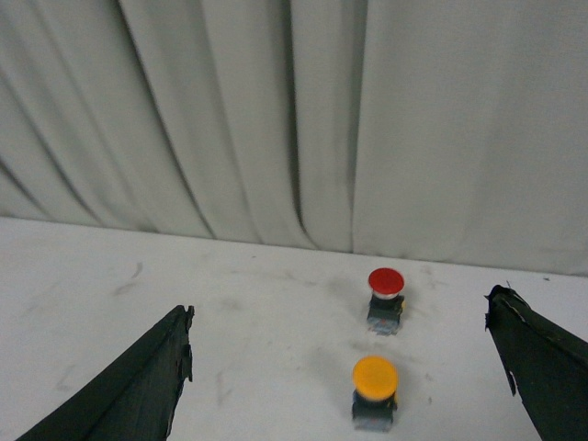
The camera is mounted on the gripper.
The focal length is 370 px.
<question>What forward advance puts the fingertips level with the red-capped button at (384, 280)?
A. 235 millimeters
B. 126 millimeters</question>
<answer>A. 235 millimeters</answer>
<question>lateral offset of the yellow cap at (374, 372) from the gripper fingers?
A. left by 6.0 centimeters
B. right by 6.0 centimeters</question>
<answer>B. right by 6.0 centimeters</answer>
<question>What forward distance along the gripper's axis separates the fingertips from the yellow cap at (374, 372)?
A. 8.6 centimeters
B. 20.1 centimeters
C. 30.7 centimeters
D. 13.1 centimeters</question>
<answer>D. 13.1 centimeters</answer>
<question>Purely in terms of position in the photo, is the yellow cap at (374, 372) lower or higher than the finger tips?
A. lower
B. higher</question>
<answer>A. lower</answer>
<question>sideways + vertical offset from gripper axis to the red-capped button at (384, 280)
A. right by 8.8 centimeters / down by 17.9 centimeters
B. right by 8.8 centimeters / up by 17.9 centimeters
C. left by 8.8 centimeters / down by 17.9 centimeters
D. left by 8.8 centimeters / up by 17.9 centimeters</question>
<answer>A. right by 8.8 centimeters / down by 17.9 centimeters</answer>
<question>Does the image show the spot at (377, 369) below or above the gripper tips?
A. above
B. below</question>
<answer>B. below</answer>
